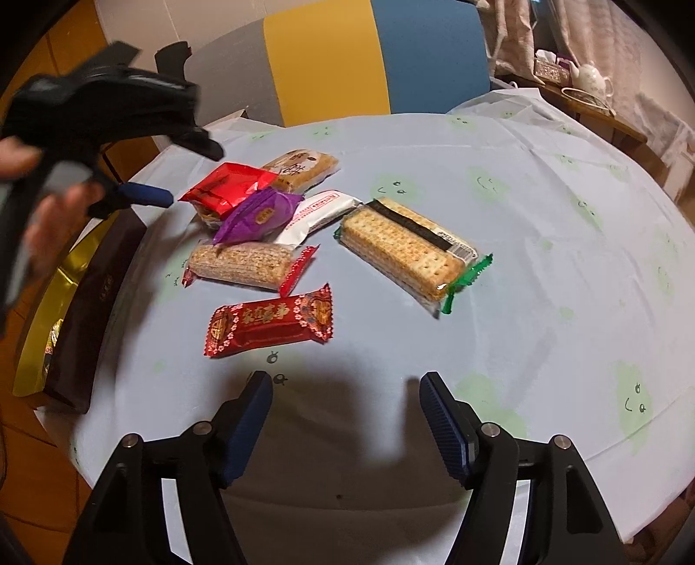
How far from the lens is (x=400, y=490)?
100 mm

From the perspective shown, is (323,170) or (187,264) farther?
(323,170)

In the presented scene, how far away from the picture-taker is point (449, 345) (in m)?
0.139

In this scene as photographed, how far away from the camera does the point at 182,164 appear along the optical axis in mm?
401

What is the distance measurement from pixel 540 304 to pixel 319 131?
1.202 feet

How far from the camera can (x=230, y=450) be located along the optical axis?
6.6cm

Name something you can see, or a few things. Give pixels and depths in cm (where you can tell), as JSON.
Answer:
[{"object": "tan biscuit pack", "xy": [304, 167], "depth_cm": 23.2}, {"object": "wafer pack", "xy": [243, 261], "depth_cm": 16.8}, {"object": "teapot", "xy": [593, 81]}, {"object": "red patterned bar", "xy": [269, 326], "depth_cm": 14.4}, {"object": "white packet", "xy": [322, 211], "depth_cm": 20.0}, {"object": "red shiny packet", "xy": [228, 187], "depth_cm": 19.0}]

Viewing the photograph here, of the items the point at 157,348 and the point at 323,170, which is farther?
the point at 323,170

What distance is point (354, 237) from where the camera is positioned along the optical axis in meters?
0.181

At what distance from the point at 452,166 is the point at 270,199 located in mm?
197

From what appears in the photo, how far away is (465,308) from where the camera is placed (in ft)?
0.492

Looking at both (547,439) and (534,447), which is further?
(547,439)

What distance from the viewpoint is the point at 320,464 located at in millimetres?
113

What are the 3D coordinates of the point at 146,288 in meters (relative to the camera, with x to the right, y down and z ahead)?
(-0.199, -0.015, 0.212)

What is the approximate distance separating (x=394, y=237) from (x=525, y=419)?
0.136m

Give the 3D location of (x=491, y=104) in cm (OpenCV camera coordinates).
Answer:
(42.1, -57.5, 52.7)

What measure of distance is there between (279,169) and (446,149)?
19.5 centimetres

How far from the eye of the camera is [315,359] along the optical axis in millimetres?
147
